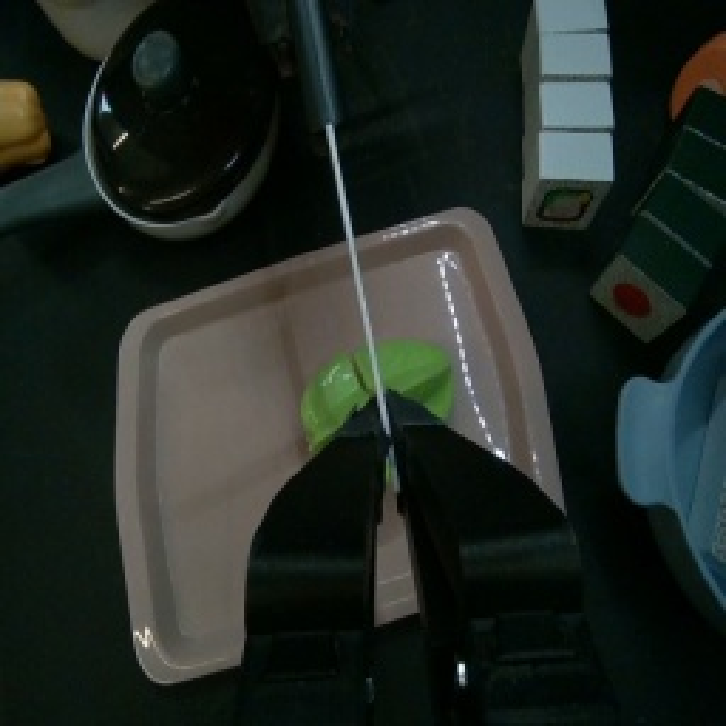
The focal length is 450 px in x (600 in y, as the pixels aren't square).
**Question:** I'd like to know which is nearer the camera: the surface at x=633, y=233 or the surface at x=148, y=364. Return JSON.
**Answer:** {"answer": "surface at x=633, y=233"}

**Question:** I'd like to know which is nearer the camera: the surface at x=455, y=475 or the surface at x=676, y=636. Return JSON.
**Answer:** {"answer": "surface at x=455, y=475"}

**Question:** I'd like to know which is nearer the camera: the surface at x=670, y=659 or the surface at x=103, y=202. Return JSON.
**Answer:** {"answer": "surface at x=670, y=659"}

**Question:** what is distance of the surface at x=242, y=483 to the camera
Report lengths in cm. Return JSON.
**Answer:** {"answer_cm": 23.8}

**Question:** How far would I have to move to get from the surface at x=242, y=483 to the surface at x=148, y=364 in a straight line (cm)? Return JSON.
**Answer:** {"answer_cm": 7.6}

**Question:** How far off is the surface at x=676, y=636 from the surface at x=103, y=202 (cm)? Return JSON.
**Answer:** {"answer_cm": 34.6}

